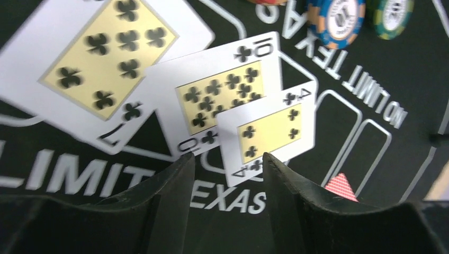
Prompt: If the aim is to nudge the seven @ <100, 63> so it ends up nearer the ten @ <222, 90>, should the gripper contact the seven @ <100, 63> on its right or left side from the camera's perspective?
a. right
b. left
Response: b

Prompt: To correct an aim that landed on the blue-and-orange chip @ <336, 18> when the ten @ <222, 90> was the target, which way in the image should it move, left or right?
a. right
b. left
Response: b

Prompt: Would the green chip @ <394, 16> lead if the green chip @ <394, 16> and the seven @ <100, 63> got reeled in toward the camera together?
a. no
b. yes
Response: a

Prompt: If the green chip @ <394, 16> and the seven @ <100, 63> got mixed up and traded places, where would the green chip @ <394, 16> sit relative to the seven @ <100, 63> afterward, right or left?
a. left
b. right
Response: a

Prompt: If an ultrasonic sensor beside the lens pinged both, which echo would return first: the seven @ <100, 63> or the green chip @ <394, 16>?
a. the seven
b. the green chip
Response: a

Prompt: To push the green chip @ <394, 16> out of the shot without it ever being centred, should the camera turn right or left?
a. left
b. right
Response: a

